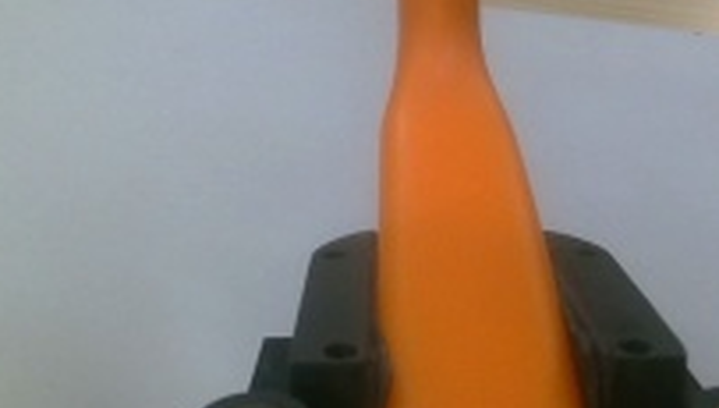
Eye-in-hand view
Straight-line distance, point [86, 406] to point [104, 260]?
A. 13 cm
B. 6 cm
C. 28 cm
B.
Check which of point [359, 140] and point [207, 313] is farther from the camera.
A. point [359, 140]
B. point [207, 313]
A.
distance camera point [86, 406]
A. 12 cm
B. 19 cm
B.
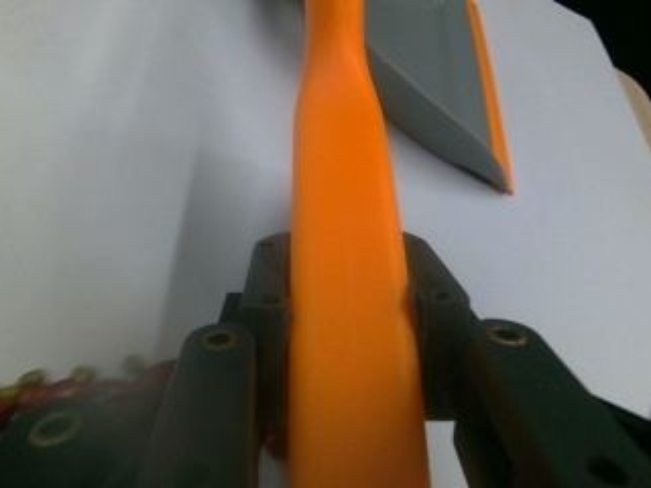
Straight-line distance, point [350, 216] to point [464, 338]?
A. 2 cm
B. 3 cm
B.
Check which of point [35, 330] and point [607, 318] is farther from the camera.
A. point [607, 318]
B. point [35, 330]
A.
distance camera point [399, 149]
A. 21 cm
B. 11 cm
A.
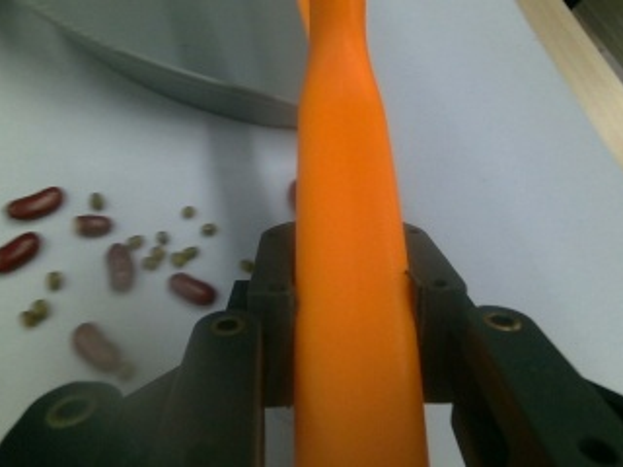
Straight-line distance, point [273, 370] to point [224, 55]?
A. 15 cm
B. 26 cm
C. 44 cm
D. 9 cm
A.
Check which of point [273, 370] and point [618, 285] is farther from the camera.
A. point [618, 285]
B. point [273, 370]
A.
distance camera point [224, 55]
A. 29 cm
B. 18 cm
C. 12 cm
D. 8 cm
B.
